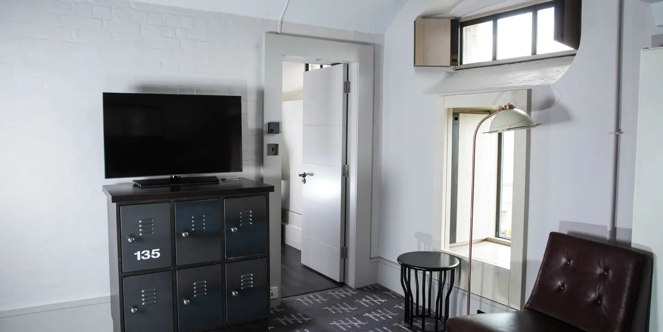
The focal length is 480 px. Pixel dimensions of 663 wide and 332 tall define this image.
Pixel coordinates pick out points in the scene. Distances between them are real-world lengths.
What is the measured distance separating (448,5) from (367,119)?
116 cm

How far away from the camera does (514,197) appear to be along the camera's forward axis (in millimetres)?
3219

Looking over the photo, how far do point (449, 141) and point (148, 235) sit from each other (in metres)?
2.27

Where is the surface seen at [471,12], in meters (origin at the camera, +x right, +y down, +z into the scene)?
(1.05, -1.15, 3.62)

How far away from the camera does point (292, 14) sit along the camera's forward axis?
3889 millimetres

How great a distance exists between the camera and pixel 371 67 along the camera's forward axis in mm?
4355

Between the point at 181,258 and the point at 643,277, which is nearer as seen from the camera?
the point at 643,277

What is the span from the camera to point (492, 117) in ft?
12.4

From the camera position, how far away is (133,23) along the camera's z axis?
333 centimetres

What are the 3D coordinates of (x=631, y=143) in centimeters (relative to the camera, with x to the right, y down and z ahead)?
(164, -12, 264)

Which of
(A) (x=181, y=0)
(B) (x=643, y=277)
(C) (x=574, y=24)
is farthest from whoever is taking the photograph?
(A) (x=181, y=0)

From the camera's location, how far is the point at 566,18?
116 inches

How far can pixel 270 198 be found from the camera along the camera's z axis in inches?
154

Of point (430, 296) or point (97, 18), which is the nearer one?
point (97, 18)

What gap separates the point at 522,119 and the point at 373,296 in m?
2.13

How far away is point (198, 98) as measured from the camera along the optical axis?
11.1ft

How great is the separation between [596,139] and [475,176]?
3.38 feet

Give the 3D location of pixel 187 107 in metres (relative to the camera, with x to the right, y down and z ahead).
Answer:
(-1.00, -0.40, 3.35)

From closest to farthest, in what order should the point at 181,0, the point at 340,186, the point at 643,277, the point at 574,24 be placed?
the point at 643,277 → the point at 574,24 → the point at 181,0 → the point at 340,186

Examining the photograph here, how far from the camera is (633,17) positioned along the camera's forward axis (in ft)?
8.54

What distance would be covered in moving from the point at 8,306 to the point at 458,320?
9.13 ft

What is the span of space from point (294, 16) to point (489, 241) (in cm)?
238

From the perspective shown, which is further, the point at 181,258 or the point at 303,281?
the point at 303,281
